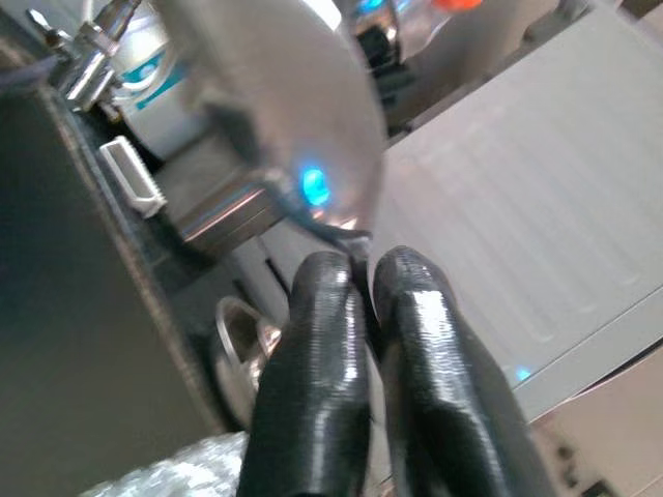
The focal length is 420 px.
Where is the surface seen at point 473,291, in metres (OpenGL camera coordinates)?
(0.230, -0.073, -0.669)

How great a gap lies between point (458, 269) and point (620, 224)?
0.888 feet

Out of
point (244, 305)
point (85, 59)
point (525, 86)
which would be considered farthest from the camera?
point (525, 86)

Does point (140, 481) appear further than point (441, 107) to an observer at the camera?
No

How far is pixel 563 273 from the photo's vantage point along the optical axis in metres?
0.655

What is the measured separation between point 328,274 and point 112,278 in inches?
12.16

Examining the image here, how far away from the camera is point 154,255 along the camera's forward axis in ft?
1.193

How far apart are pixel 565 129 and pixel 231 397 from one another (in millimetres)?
712

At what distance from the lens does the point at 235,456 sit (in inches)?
8.12

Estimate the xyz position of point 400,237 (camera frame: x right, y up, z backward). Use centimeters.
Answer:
(11.7, 1.6, -71.0)

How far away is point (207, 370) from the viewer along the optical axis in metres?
0.317

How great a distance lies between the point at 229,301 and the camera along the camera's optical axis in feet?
1.183

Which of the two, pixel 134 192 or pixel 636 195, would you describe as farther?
pixel 636 195

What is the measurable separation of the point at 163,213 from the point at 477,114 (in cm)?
58.3

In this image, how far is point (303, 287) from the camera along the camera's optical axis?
79 mm

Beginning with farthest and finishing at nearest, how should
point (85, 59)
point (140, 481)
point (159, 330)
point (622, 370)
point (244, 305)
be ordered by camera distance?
point (622, 370)
point (244, 305)
point (159, 330)
point (85, 59)
point (140, 481)

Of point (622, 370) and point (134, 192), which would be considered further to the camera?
point (622, 370)

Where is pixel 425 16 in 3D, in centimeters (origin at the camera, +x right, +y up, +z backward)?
(10.8, 26.8, -47.5)

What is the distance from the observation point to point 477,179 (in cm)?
71.8

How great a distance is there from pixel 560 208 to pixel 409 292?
0.713m

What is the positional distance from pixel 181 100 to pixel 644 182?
722 mm

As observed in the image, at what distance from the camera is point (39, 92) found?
39.0cm

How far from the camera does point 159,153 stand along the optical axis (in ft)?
1.527
